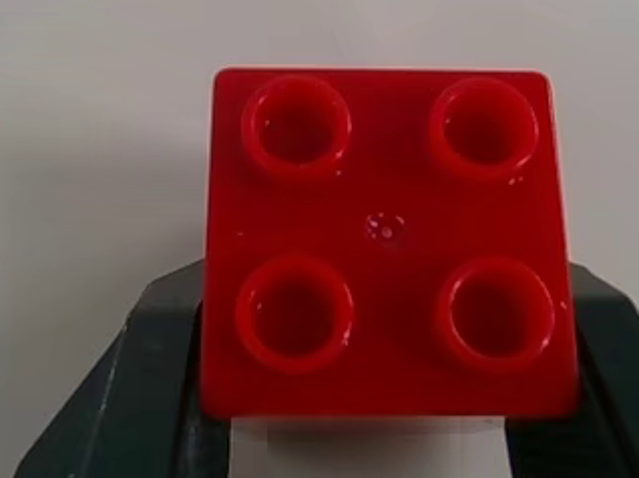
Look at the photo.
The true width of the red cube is 3.3 centimeters.
